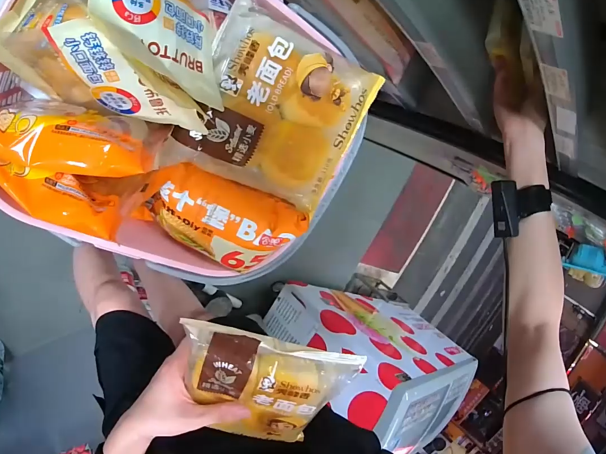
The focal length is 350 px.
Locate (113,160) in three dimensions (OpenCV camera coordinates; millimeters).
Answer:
(-117, -40, 190)

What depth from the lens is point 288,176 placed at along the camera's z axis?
0.34 m

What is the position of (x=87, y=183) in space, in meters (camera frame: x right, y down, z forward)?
(-0.157, -0.029, 0.218)

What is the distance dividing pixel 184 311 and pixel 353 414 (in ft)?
2.35

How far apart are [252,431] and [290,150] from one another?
1.026ft

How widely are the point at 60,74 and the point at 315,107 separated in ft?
0.76

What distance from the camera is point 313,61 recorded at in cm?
28.4

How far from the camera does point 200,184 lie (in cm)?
31.9

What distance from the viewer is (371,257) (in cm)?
272.0

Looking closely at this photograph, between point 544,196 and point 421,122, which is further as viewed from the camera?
point 421,122

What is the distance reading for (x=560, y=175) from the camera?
488mm

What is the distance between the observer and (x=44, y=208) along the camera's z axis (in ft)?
0.62

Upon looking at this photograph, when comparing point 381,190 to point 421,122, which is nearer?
point 421,122

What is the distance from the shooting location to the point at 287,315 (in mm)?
1403

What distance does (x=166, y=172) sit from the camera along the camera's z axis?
0.30m

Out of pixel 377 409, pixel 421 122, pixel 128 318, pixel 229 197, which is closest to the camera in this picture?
pixel 229 197

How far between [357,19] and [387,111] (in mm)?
344

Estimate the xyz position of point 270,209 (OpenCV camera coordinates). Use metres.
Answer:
(-0.032, -0.017, 0.340)

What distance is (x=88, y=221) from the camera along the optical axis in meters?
0.19

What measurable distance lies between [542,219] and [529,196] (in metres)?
0.04

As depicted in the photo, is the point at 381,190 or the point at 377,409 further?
the point at 381,190

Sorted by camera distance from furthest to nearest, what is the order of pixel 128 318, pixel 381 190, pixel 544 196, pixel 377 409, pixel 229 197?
pixel 381 190 > pixel 377 409 > pixel 128 318 > pixel 544 196 > pixel 229 197

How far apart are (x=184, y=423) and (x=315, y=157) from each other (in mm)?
303
